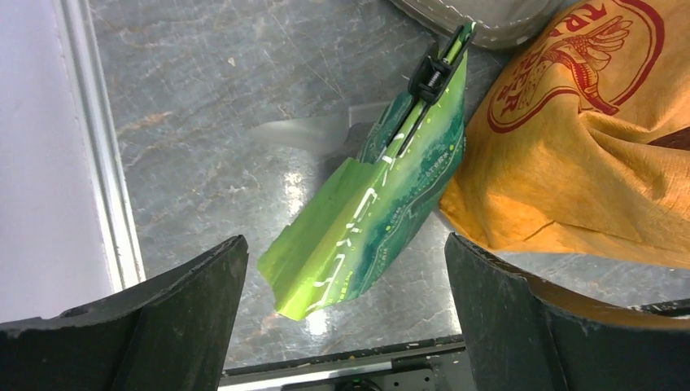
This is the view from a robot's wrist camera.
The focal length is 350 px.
lateral move to align with the translucent scoop near <315, 134>: left: 4 centimetres
the translucent scoop near <315, 134> offset from fingertips along pointing direction: 25 centimetres
